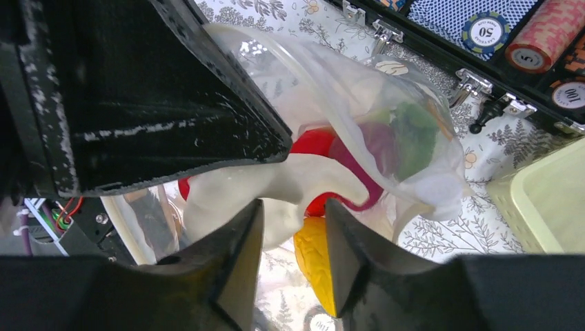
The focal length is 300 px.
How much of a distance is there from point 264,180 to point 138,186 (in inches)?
2.28

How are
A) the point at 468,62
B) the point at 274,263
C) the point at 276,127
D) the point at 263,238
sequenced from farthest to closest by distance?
the point at 274,263 → the point at 468,62 → the point at 263,238 → the point at 276,127

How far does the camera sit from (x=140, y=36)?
3.04 inches

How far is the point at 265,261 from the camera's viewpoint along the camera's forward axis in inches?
13.14

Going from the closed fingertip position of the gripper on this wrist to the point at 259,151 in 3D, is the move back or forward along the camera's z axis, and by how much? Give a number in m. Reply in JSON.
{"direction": "back", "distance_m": 0.029}

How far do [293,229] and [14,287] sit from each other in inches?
4.62

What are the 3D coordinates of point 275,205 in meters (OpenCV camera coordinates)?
(-0.010, 0.019, 0.151)

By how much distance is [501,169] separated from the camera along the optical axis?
0.952ft

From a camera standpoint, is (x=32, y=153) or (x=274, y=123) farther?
(x=274, y=123)

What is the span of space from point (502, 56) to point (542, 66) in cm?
3.3

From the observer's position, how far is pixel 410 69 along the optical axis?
0.306m

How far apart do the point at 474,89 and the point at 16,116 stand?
31.5 cm

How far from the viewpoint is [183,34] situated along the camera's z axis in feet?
0.249

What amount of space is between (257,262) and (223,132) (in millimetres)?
56

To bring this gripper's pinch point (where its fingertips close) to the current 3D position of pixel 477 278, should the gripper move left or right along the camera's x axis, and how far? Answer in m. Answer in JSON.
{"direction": "right", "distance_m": 0.021}

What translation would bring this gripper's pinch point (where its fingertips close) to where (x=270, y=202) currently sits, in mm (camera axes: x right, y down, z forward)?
(-12, -1, 3)

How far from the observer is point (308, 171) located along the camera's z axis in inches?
5.85

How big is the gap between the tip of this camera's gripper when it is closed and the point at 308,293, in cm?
20.6

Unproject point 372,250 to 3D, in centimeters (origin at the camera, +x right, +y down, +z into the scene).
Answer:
(2.1, 2.3, 8.2)

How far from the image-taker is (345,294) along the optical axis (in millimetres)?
88

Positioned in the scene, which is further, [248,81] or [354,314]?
[248,81]

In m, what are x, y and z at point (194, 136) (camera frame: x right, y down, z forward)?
(-0.035, -0.011, 0.103)

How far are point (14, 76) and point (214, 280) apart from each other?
2.39 inches

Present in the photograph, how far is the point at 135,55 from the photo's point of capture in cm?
8.0

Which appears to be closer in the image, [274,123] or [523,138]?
[274,123]

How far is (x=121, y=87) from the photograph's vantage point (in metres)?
0.084

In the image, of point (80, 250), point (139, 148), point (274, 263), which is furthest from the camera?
point (80, 250)
